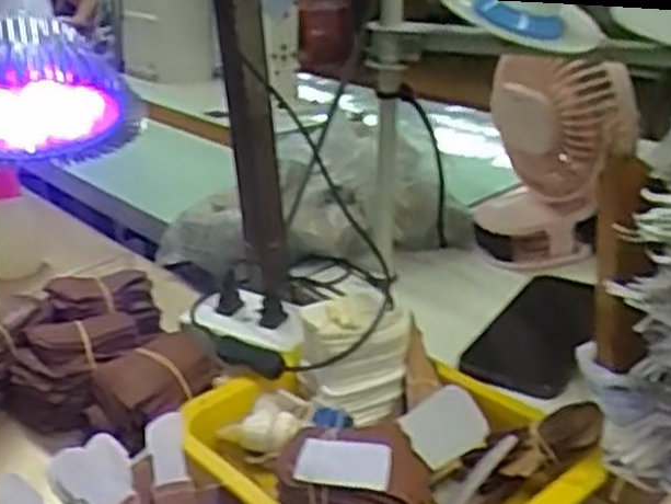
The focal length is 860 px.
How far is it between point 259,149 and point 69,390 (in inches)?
10.46

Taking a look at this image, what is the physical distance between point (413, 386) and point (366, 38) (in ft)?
1.043

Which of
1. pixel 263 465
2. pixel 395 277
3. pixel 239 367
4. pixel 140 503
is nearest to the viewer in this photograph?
pixel 140 503

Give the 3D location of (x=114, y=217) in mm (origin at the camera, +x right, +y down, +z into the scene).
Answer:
(-289, -45, 1115)

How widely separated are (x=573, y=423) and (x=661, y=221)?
145mm

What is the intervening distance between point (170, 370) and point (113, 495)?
0.442 ft

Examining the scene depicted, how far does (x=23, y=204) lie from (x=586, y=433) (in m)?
0.715

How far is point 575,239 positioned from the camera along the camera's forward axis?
0.796 m

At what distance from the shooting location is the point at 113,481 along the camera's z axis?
527 millimetres

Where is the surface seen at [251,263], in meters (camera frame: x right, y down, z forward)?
(-0.075, 0.010, 0.767)

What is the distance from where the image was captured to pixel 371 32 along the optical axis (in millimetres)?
750

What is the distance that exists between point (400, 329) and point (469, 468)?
115mm

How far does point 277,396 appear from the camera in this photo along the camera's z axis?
0.635 meters

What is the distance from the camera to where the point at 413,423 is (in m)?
0.600

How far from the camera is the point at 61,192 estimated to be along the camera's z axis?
45.95 inches

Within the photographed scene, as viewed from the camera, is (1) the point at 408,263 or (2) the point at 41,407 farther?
(1) the point at 408,263

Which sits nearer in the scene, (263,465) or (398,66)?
(263,465)

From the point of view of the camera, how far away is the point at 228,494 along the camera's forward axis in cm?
56.0

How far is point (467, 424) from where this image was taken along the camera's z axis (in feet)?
2.030

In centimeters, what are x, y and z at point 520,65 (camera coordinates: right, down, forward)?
(16.2, -16.4, 76.2)

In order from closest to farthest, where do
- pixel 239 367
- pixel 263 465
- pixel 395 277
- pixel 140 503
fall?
1. pixel 140 503
2. pixel 263 465
3. pixel 239 367
4. pixel 395 277

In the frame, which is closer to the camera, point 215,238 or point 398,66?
point 398,66

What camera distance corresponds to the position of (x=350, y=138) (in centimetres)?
81.2
